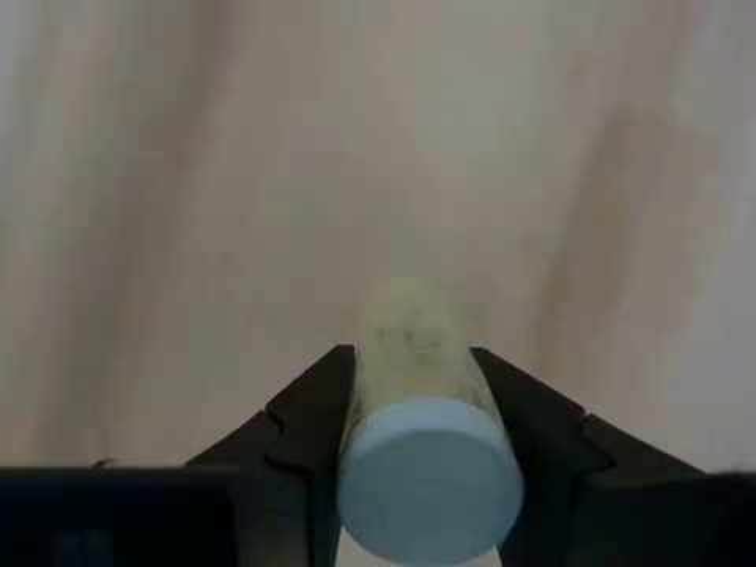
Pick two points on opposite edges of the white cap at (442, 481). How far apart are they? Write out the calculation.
True span ≈ 2.4 cm
Endpoints: (339, 481), (522, 481)
Span in pixels = 522 - 339 = 183 px
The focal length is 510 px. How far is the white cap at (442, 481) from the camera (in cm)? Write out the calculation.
Depth = focal length × true span / span in pixels = 510 × 2.4 / 183 = 6.7 cm
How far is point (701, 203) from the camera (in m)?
0.155
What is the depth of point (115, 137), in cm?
14.4
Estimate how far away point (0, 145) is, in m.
0.142
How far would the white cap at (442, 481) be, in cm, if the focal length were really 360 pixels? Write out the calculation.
Depth = focal length × true span / span in pixels = 360 × 2.4 / 183 = 4.7 cm
